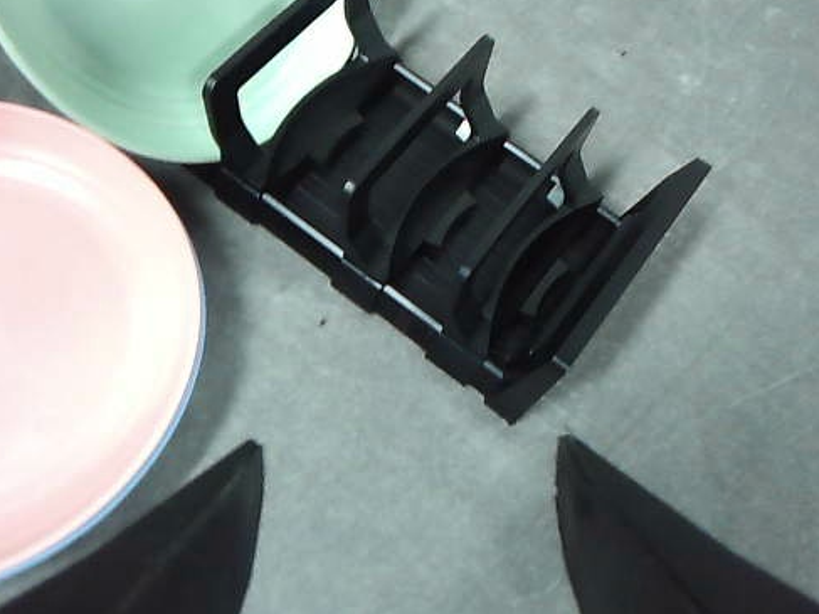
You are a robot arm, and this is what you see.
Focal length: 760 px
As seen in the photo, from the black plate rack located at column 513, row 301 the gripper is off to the left.
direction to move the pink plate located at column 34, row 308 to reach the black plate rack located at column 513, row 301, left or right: right
